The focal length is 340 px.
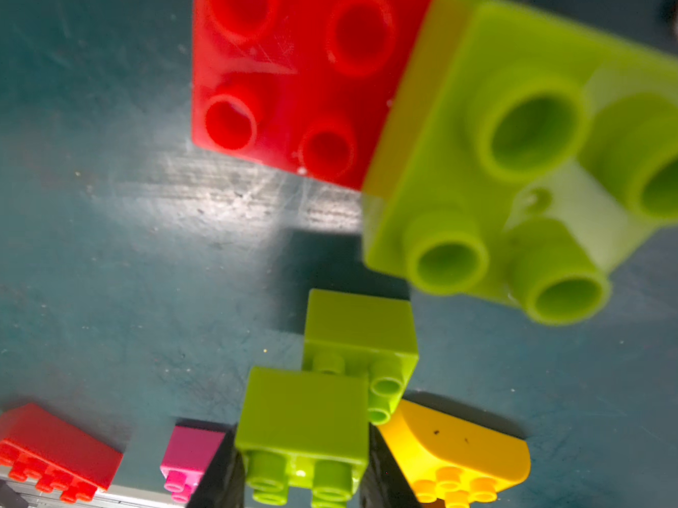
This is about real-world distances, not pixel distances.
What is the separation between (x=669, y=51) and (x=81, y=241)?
0.141 meters

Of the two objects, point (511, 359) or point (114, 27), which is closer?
point (114, 27)

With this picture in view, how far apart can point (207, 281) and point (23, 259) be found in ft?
0.204

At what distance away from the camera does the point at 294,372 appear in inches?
3.51

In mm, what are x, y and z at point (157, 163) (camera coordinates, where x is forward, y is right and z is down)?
(80, -45, -21)

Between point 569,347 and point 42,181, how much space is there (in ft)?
0.535

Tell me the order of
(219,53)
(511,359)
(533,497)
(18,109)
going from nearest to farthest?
(219,53) < (18,109) < (511,359) < (533,497)

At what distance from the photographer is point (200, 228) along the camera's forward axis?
9.2 cm

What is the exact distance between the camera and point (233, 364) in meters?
0.131

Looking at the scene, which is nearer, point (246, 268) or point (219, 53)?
point (219, 53)

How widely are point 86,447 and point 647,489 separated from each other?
286mm

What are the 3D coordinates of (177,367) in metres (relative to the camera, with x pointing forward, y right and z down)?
(0.135, -0.067, 0.044)

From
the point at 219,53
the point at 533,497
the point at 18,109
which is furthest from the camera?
the point at 533,497

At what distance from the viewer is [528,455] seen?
15.4cm

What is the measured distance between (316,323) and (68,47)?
83mm

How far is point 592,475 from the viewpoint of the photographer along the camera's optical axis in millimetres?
177

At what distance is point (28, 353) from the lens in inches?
5.20

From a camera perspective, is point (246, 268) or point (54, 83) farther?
point (246, 268)

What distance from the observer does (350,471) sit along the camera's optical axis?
81 millimetres

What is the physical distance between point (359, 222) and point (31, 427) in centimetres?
20.0

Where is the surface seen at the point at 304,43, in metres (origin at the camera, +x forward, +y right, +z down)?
(0.049, -0.005, -0.028)

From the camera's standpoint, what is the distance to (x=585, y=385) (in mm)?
132

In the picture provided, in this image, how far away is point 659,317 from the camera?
110mm
